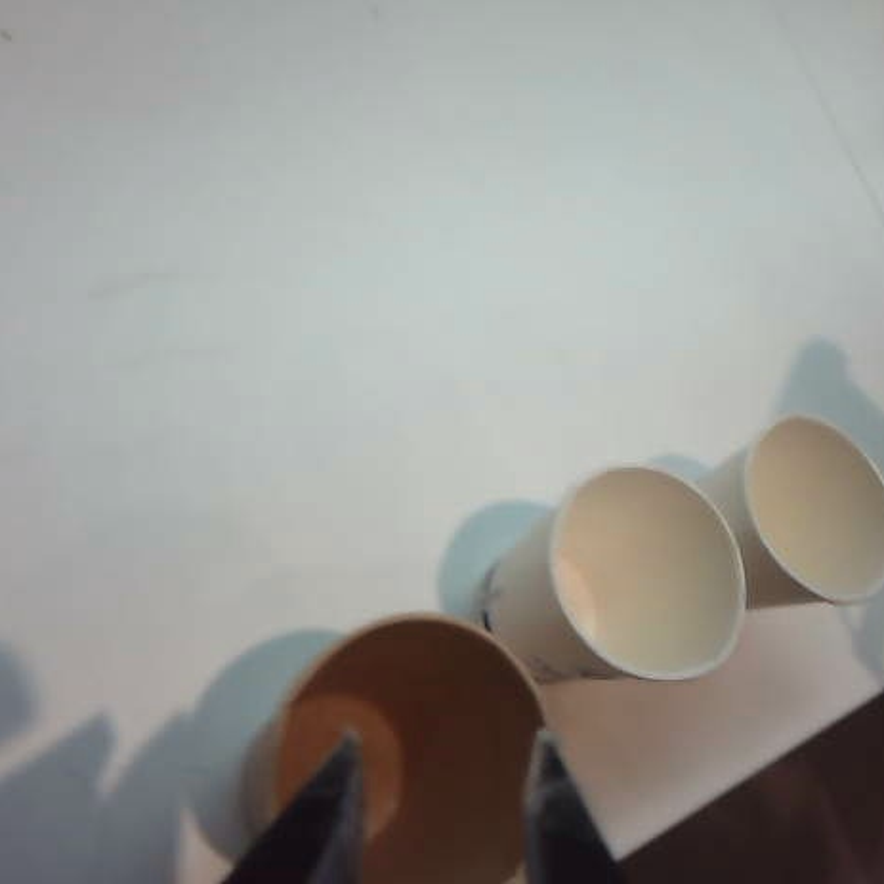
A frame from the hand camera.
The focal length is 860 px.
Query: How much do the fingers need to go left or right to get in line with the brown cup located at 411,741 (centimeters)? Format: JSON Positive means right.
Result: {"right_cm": -3.3}
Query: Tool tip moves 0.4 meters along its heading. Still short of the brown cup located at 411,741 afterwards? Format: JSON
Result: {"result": false}
